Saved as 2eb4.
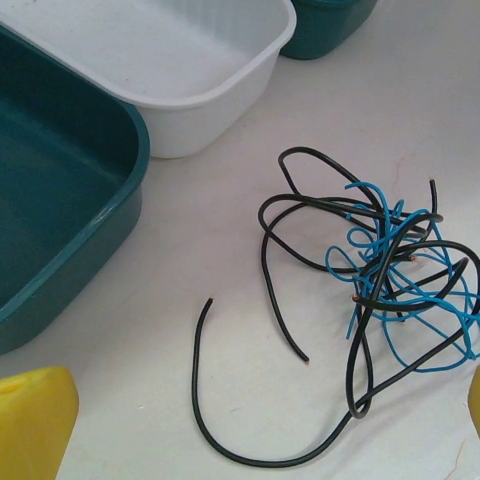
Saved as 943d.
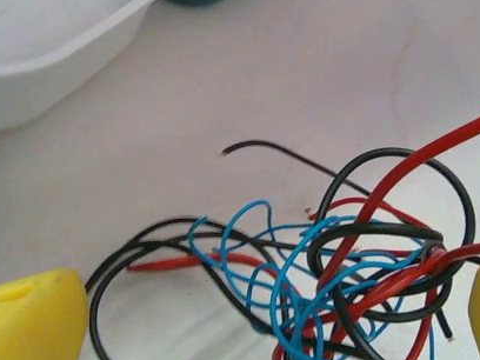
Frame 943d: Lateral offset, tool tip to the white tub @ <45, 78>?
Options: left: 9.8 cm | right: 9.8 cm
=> left: 9.8 cm
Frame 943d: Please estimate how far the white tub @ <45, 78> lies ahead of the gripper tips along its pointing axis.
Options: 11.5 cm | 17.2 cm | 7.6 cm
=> 11.5 cm
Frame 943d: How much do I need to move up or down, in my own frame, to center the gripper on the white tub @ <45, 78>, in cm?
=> Up: 0.3 cm.
